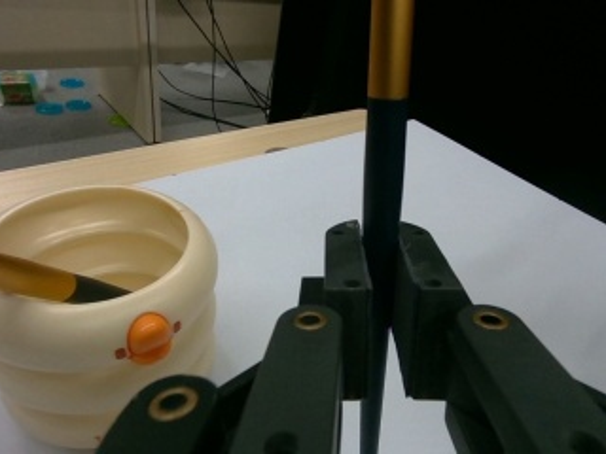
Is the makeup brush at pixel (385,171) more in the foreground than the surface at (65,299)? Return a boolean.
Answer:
True
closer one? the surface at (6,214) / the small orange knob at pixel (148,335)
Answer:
The small orange knob at pixel (148,335).
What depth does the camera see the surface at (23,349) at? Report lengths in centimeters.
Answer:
Approx. 16.0 centimetres.
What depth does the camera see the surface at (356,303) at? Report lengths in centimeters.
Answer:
Approx. 7.7 centimetres.
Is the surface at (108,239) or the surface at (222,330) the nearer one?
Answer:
The surface at (108,239).
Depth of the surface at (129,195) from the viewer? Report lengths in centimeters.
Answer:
Approx. 22.4 centimetres.
